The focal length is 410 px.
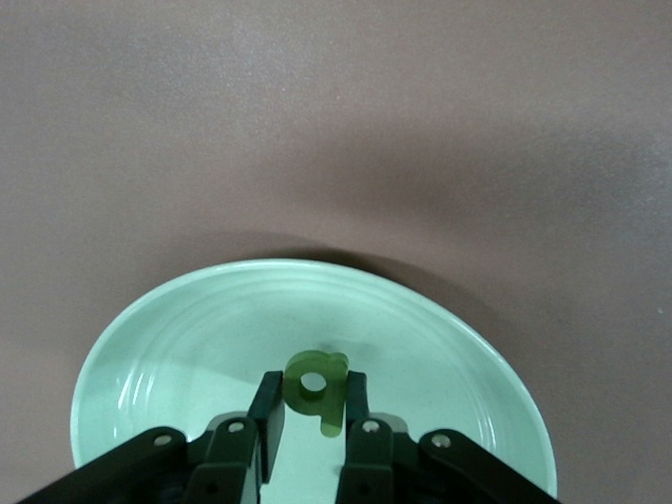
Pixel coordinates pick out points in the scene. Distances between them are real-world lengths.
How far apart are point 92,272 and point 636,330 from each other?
227mm

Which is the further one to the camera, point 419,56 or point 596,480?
point 596,480

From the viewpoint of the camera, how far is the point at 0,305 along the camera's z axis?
0.192 meters

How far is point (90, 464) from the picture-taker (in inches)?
3.91

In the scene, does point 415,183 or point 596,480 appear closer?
point 415,183

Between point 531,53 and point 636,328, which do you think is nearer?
point 531,53

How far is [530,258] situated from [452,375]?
2.21 inches

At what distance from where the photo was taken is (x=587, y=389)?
16.6 cm

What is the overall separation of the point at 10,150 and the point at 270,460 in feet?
0.531

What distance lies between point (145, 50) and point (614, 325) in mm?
206

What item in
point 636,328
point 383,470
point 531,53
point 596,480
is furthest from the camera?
point 596,480

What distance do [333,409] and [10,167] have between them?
0.166 meters

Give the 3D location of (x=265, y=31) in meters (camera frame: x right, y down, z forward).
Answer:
(-0.025, -0.077, 0.143)

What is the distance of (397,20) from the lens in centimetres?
13.7

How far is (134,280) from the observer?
17.9 centimetres

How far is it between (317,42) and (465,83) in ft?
0.175

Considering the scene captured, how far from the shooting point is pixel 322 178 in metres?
0.155

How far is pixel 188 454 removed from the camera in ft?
0.365

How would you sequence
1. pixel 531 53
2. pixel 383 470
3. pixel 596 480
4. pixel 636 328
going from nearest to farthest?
pixel 383 470, pixel 531 53, pixel 636 328, pixel 596 480

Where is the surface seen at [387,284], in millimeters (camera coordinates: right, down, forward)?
(17, 11, 133)

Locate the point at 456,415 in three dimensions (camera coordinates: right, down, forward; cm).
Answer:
(5.1, 7.0, 17.2)

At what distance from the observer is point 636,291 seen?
0.152 metres

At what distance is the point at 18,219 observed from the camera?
17.7cm
